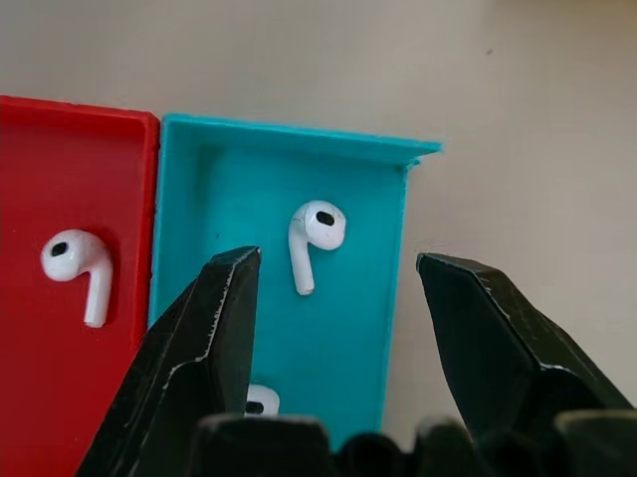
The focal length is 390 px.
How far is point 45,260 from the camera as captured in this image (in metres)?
0.11

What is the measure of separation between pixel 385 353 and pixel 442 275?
0.05 meters

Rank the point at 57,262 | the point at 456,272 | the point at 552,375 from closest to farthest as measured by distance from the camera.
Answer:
the point at 552,375 → the point at 456,272 → the point at 57,262

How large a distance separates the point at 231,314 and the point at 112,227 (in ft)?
0.26

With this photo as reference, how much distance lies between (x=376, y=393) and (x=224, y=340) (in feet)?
0.27

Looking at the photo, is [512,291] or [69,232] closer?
[512,291]

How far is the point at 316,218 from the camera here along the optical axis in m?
0.12

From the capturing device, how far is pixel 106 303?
0.12 meters

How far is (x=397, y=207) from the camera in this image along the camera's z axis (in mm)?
131

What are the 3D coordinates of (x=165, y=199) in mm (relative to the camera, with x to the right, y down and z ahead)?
(-40, -10, 103)

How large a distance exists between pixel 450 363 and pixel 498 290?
0.91 inches

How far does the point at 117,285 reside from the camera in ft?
0.42

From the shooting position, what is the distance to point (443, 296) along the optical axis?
9.3cm

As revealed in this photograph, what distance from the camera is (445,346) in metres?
0.09

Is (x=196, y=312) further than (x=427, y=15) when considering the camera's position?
No

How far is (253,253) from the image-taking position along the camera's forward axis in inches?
4.53

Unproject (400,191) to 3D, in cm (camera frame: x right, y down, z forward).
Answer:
(2.7, -1.5, 13.0)

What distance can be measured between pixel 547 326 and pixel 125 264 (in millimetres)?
120

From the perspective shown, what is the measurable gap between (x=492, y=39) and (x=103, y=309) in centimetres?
15.6

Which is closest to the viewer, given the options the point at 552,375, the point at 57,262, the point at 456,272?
the point at 552,375

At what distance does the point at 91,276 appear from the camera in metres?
0.12

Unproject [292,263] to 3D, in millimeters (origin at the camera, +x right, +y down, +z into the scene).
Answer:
(-8, 9, 129)
